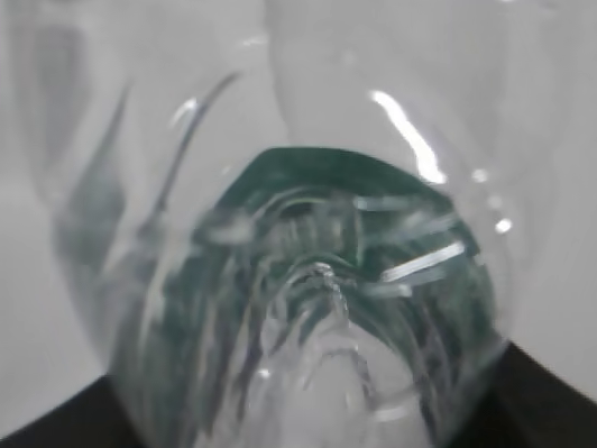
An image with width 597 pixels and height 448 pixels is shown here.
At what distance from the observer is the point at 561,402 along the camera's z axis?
0.245 ft

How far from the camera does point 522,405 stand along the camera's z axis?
0.074 meters

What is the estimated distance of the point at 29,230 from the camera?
0.235 m

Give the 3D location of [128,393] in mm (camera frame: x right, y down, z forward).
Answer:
(-23, 23, 80)

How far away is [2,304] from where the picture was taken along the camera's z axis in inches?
8.70

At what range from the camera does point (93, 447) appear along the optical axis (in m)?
0.067

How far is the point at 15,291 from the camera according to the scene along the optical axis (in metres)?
0.226

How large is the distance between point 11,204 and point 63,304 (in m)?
0.049

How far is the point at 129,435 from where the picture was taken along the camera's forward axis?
2.75 inches

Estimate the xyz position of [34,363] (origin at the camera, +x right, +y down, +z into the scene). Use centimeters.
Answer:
(-10.5, 5.5, 23.2)

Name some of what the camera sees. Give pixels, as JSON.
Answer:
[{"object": "bottle", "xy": [322, 280]}]

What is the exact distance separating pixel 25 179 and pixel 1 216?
20 millimetres

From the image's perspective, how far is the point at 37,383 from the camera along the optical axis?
233mm
